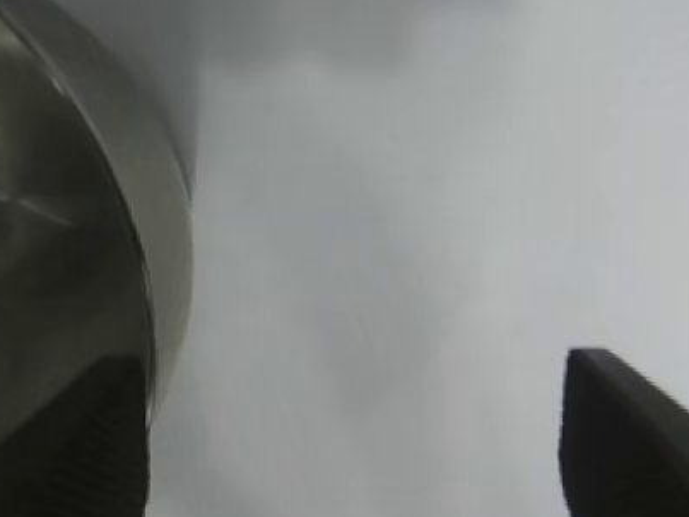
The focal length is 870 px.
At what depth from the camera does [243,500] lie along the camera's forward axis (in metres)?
0.330

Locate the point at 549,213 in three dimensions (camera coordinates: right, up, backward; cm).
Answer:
(6.5, 1.5, -28.0)

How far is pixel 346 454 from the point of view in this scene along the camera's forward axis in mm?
317

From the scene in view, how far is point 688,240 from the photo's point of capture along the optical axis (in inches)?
10.76

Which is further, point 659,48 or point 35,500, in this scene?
point 659,48

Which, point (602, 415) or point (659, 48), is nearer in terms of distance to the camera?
point (602, 415)

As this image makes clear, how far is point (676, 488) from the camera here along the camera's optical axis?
87mm

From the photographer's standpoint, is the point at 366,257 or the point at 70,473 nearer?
the point at 70,473

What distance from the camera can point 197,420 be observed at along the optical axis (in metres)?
0.326

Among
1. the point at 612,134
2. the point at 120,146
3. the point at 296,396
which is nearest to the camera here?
the point at 120,146

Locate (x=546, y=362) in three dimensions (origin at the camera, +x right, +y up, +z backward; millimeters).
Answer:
(66, -34, -293)

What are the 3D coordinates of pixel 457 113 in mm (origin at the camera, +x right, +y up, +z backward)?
(36, 46, -278)

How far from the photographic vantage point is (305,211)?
0.297 metres

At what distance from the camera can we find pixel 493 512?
31.0 centimetres

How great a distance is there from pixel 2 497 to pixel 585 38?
8.91 inches

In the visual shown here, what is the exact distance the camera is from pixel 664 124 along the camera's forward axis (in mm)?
266

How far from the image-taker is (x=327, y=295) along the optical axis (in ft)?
0.995

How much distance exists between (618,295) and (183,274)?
0.136 m

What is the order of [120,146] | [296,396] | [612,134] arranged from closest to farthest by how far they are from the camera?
[120,146], [612,134], [296,396]

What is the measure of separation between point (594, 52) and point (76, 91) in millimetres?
152

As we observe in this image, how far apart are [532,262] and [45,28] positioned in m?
0.163

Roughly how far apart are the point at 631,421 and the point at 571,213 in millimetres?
188

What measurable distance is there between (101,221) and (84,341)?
4.5 centimetres
